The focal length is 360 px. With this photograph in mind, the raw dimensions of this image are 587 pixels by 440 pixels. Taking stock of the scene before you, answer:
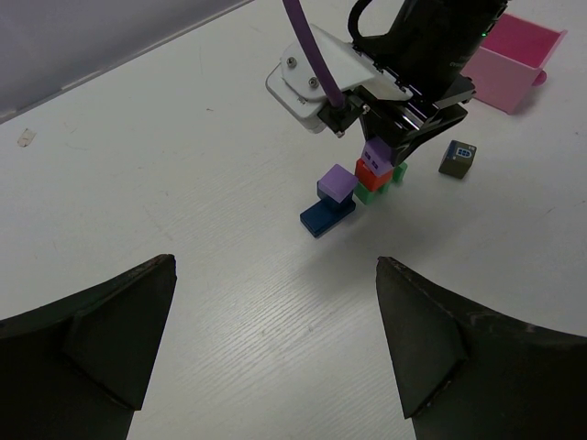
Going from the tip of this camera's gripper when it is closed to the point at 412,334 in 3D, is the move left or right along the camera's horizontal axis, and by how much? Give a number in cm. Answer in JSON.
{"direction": "right", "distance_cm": 4.2}

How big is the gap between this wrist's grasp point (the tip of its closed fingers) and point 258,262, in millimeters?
257

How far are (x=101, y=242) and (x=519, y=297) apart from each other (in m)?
0.469

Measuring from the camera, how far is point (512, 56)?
0.476 m

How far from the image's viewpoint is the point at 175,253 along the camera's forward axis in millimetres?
416

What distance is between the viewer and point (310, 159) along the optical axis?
0.458m

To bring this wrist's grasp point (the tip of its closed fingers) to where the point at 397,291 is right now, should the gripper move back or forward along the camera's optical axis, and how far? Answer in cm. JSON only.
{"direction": "back", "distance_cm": 3.0}

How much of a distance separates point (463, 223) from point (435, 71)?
0.226m

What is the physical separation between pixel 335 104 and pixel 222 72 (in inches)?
15.52

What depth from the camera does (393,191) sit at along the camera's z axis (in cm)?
43.0

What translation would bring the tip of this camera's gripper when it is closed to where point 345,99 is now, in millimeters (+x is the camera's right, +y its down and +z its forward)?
(38, -86, 51)

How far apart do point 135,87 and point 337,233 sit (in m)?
0.378

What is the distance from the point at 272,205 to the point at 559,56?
0.458m

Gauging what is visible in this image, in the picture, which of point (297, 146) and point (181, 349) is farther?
point (297, 146)

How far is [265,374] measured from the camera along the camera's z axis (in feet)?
1.159

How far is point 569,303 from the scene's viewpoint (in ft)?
1.183

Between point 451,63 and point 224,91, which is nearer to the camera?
point 451,63

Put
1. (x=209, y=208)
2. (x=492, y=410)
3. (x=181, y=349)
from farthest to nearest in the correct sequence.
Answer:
(x=209, y=208) → (x=181, y=349) → (x=492, y=410)

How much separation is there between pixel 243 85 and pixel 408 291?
478mm

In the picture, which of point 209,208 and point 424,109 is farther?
point 209,208

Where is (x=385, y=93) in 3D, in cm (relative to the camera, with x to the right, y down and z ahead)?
(6.1, -8.0, 22.1)

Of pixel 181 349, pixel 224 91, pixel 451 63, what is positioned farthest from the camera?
pixel 224 91

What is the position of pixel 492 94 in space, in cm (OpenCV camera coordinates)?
(26.5, -16.6, 46.0)

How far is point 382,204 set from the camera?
423 mm

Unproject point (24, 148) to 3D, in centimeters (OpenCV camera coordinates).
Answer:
(-37.0, -10.5, 50.2)

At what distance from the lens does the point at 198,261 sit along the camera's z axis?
40.9cm

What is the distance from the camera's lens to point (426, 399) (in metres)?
0.095
